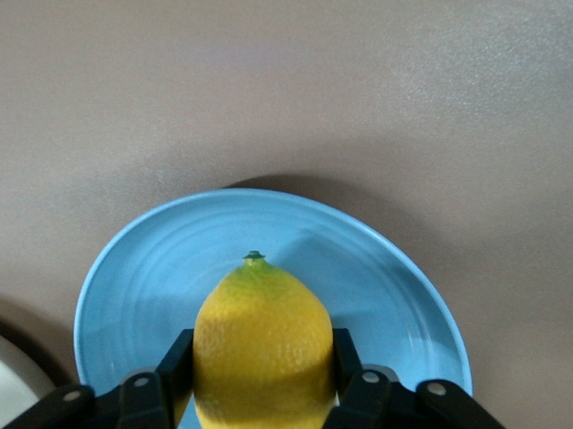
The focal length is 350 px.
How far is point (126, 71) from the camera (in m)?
0.176
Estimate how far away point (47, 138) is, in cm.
19.4
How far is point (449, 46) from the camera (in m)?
0.146
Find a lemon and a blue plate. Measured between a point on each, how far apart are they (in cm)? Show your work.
Lemon: at (263, 374), depth ≈ 12.1 cm
Blue plate: at (152, 277), depth ≈ 18.9 cm
Gap across the image ≈ 6.9 cm
Depth gap = 18.9 − 12.1 = 6.8 cm
Distance = √(gap across the image² + depth gap²) = √(6.9² + 6.8²) = 9.7 cm
